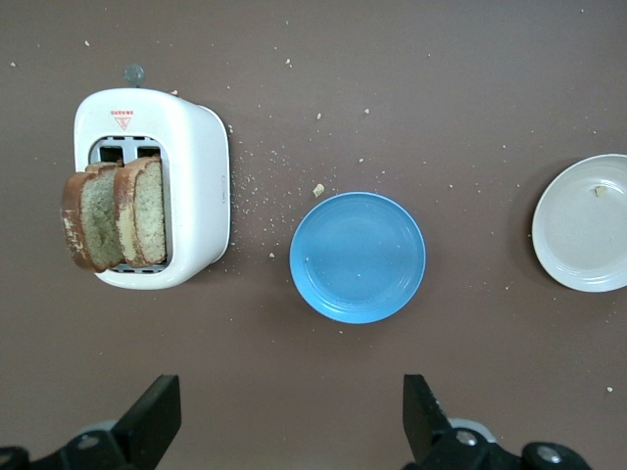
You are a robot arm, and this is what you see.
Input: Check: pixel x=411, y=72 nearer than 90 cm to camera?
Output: Yep
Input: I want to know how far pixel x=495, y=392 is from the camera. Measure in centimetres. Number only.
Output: 60.9
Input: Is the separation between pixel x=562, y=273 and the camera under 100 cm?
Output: Yep
